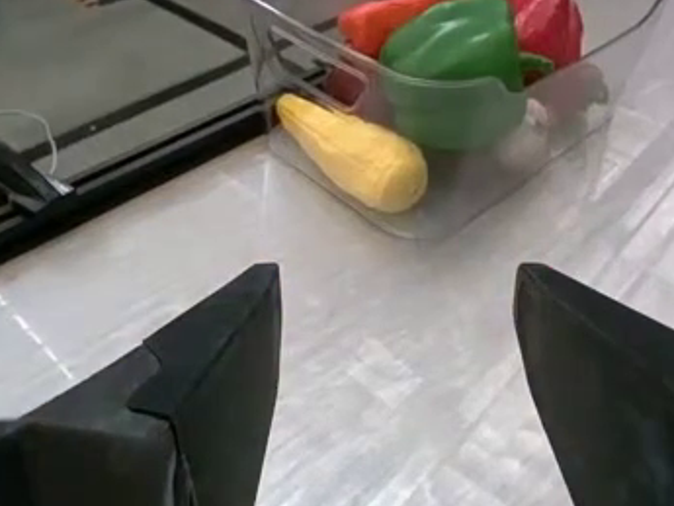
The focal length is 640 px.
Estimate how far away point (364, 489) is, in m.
0.249
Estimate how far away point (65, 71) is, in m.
2.070
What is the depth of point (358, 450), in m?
0.262
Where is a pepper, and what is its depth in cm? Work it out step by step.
Position in the image: (454, 45)
Opposite edges: (417, 15), (501, 138)
Size in pixels = √((501 - 417)² + (138 - 15)²) = 149 px
Real size ≈ 8.0 cm
Depth = focal length × real size / size in pixels = 640 × 8.0 / 149 = 34.4 cm
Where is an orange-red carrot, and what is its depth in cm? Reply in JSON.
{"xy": [370, 20], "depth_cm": 40.8}
